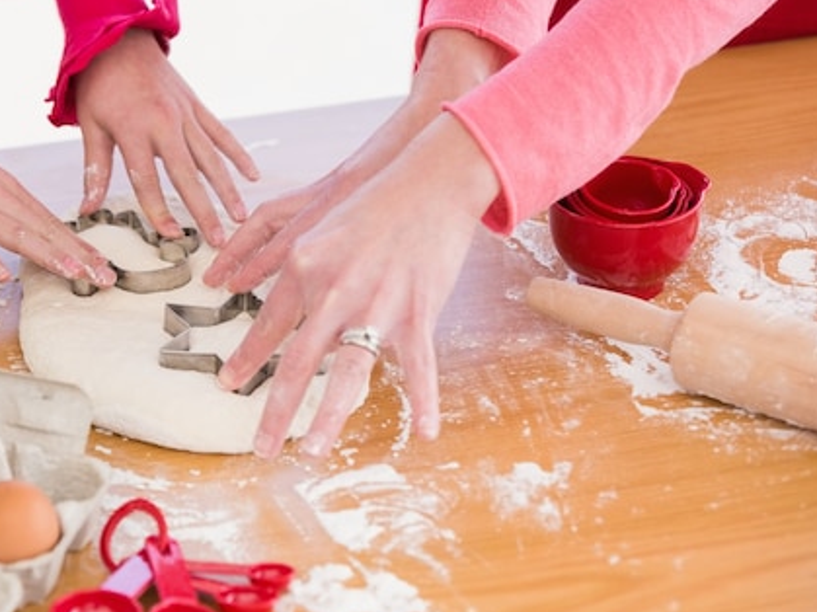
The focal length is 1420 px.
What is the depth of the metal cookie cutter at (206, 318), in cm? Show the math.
Opposite edges: (159, 358), (278, 358)
Real size across the view ≈ 10.8 cm
Apparent size = 278 - 159 = 119 px
Distance from the camera = focal length · real size / apparent size = 1420 · 10.8 / 119 = 128.9 cm
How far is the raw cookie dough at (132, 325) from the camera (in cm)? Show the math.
Opposite edges: (127, 200), (127, 437)
Real size across the view ≈ 21.1 cm
Apparent size = 437 - 200 = 237 px
Distance from the camera = focal length · real size / apparent size = 1420 · 21.1 / 237 = 126.4 cm
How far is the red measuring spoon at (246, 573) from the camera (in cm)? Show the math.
Opposite edges: (185, 562), (291, 580)
Real size across the view ≈ 7.6 cm
Apparent size = √((291 - 185)² + (580 - 562)²) = 108 px
Distance from the camera = focal length · real size / apparent size = 1420 · 7.6 / 108 = 99.9 cm
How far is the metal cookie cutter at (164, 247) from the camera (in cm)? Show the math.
Opposite edges: (70, 282), (191, 276)
Real size across the view ≈ 11.9 cm
Apparent size = √((191 - 70)² + (282 - 276)²) = 121 px
Distance from the camera = focal length · real size / apparent size = 1420 · 11.9 / 121 = 139.7 cm
